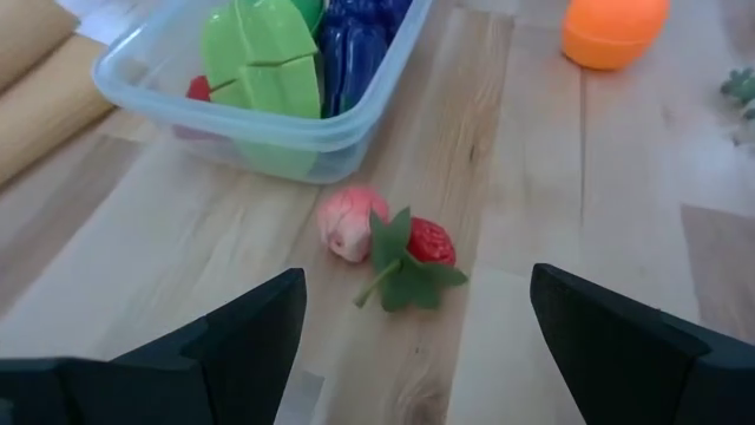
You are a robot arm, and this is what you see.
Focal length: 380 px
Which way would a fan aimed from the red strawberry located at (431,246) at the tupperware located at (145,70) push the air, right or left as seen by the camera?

Left.

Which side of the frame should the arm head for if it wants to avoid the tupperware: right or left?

Right.

